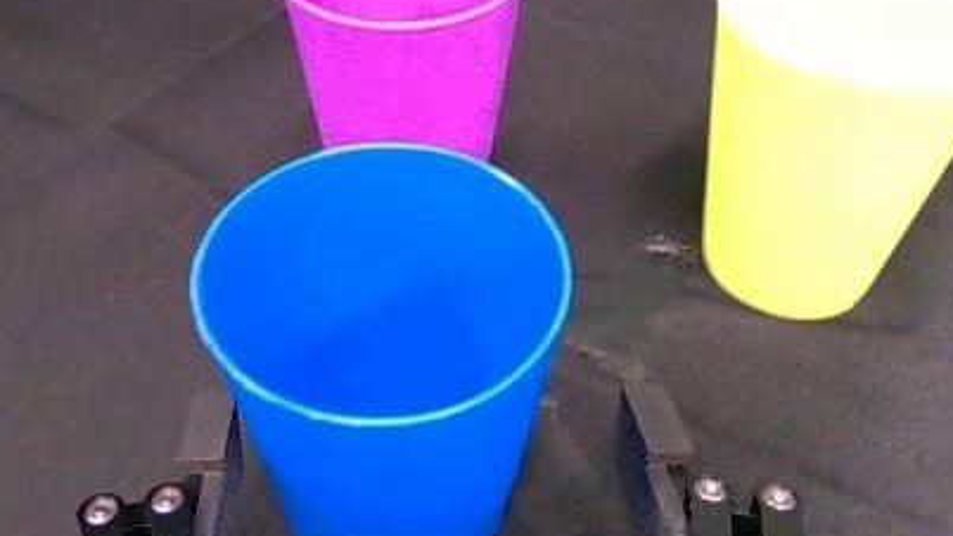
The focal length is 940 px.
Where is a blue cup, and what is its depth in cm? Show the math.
Pixel: (385, 283)
Edges: (318, 152), (497, 529)
Apparent size = √((497 - 318)² + (529 - 152)²) = 417 px
Physical size ≈ 8.0 cm
Distance from the camera = focal length × physical size / apparent size = 940 × 8.0 / 417 = 18.0 cm
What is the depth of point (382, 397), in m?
0.217
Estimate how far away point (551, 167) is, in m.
0.300
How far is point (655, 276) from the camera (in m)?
0.261
